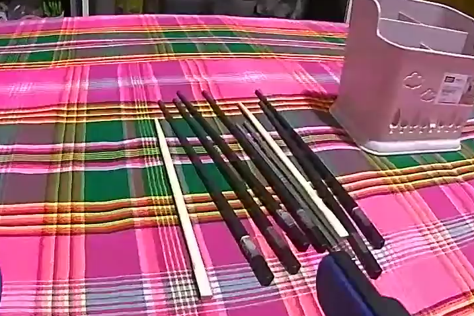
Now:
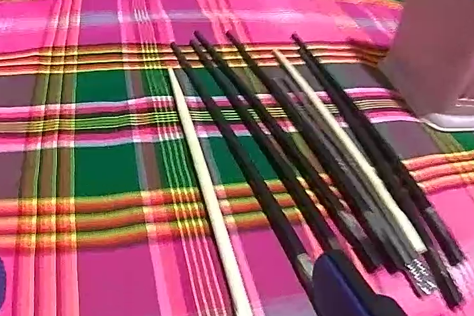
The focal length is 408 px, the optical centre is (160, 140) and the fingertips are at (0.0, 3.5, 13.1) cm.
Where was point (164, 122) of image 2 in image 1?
[149, 154]
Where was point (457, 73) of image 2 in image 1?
[385, 106]
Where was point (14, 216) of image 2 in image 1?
[41, 213]
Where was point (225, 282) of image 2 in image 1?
[187, 253]
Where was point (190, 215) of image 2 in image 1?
[164, 213]
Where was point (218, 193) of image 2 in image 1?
[186, 199]
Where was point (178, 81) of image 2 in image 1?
[161, 127]
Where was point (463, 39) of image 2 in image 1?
[386, 78]
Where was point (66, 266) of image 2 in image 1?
[77, 242]
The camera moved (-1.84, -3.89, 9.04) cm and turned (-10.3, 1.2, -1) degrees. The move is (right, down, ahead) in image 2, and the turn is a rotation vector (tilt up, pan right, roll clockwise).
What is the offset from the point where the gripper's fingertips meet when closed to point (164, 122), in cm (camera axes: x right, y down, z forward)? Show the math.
Match in image 1: (149, 154)
Lens distortion: small
Corrected for the turn = (149, 154) rotated by (10.3, -1.2, 1) degrees = (141, 80)
Disparity in y = 80 - 122 = -42 px
Pixels from centre = 80 - 140 = -60 px
Depth = (focal length * move down - pixels from centre * move ahead) / disparity = (408 * (-3.89) - (-60) * 9.04) / (-42) = (-1587.12 - (-542.4)) / (-42) = -1044.72 / (-42) = 24.9 cm
Right of the camera = (x - centre x) * depth / focal length = (164 - 160) * 24.9 / 408 = 0.2 cm
Down from the camera = (y - centre y) * depth / focal length = (122 - 140) * 24.9 / 408 = -1.1 cm
Offset = (right, down, depth) - fingertips = (0.2, -1.1, 24.9) - (0.0, 3.5, 13.1) = (0.2, -4.6, 11.8) cm
Is that point where the fingertips would close? no
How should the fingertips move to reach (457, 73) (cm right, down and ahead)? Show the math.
Match in image 1: (385, 106)
Lens distortion: too large to triangulate
Estimated depth ~ 24.0 cm
Right of the camera ~ 22.0 cm
Down from the camera ~ -5.0 cm
Offset = (right, down, depth) - fingertips = (22.0, -5.0, 24.0) - (0.0, 3.5, 13.1) = (22.0, -8.5, 10.9) cm
Is that point where the fingertips would close? no
